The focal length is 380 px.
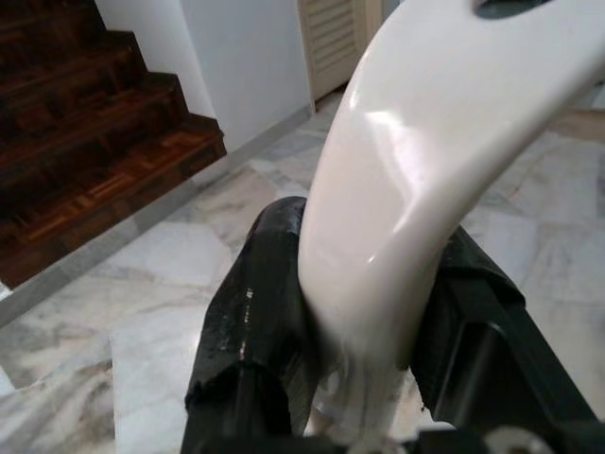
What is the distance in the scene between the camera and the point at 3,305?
3.641ft

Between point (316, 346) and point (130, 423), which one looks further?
point (130, 423)

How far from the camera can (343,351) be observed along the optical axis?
62 mm

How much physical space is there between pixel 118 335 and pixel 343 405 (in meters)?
1.11

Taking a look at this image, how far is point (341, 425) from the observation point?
0.257ft

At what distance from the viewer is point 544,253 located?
1.00 metres

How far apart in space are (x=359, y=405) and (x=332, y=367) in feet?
0.04

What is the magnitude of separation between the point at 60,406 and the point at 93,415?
0.326 feet

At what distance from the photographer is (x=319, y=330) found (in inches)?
2.43

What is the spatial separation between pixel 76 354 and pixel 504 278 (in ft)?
3.88

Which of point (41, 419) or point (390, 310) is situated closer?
point (390, 310)

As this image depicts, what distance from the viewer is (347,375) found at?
67 mm

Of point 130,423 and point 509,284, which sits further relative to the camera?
point 130,423

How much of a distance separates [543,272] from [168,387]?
950 mm

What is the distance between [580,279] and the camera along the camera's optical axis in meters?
0.92

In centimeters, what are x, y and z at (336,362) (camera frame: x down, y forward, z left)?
(2.4, 6.4, -0.6)

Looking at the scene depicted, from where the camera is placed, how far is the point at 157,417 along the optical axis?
2.733 ft

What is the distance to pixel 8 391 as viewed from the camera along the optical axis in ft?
3.13

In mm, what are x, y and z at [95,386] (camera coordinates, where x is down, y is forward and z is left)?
(399, 919, 504)

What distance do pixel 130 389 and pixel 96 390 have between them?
0.294 ft

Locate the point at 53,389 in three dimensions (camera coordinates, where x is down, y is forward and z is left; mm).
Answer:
(413, 935, 615)
